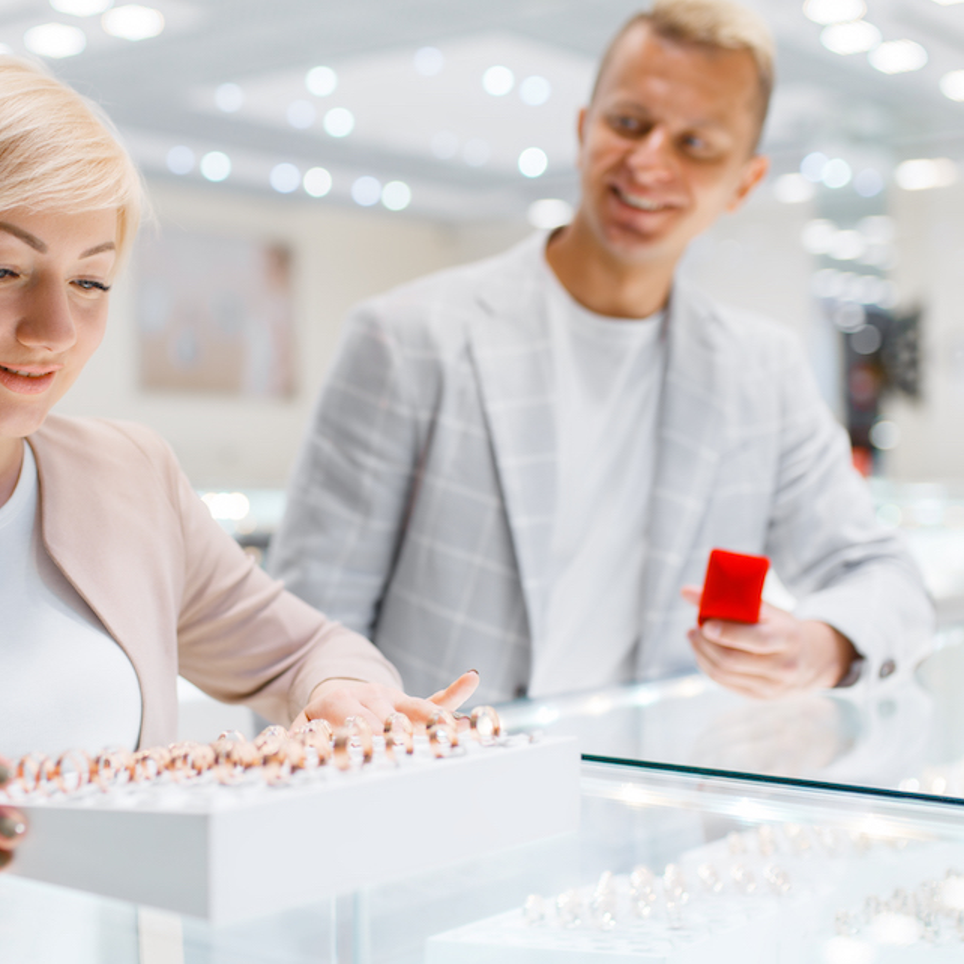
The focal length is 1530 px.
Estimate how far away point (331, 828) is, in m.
0.792
